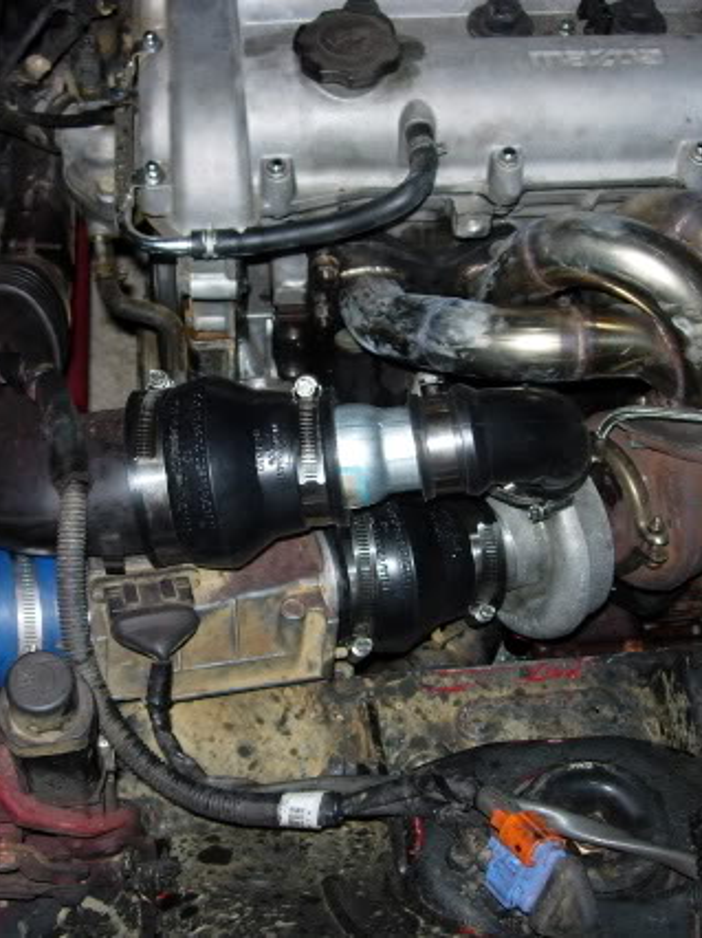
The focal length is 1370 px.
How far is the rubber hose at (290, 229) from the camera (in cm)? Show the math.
Opposite edges: (143, 253), (439, 152)
Actual span ≈ 19.8 cm
Span in pixels = √((439 − 143)² + (253 − 152)²) = 313 px
Distance from the camera = focal length × actual span ÷ span in pixels = 1370 × 19.8 ÷ 313 = 86.7 cm
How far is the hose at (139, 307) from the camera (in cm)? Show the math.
Opposite edges: (94, 257), (187, 366)
Actual span ≈ 9.9 cm
Span in pixels = √((187 − 94)² + (366 − 257)²) = 143 px
Distance from the camera = focal length × actual span ÷ span in pixels = 1370 × 9.9 ÷ 143 = 94.8 cm
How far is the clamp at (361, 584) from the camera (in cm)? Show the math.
Opposite edges: (361, 512), (361, 658)
Actual span ≈ 8.8 cm
Span in pixels = 658 − 512 = 146 px
Distance from the camera = focal length × actual span ÷ span in pixels = 1370 × 8.8 ÷ 146 = 82.6 cm
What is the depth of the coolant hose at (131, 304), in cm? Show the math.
Opposite edges: (93, 257), (187, 366)
Actual span ≈ 9.9 cm
Span in pixels = √((187 − 93)² + (366 − 257)²) = 144 px
Distance from the camera = focal length × actual span ÷ span in pixels = 1370 × 9.9 ÷ 144 = 94.2 cm
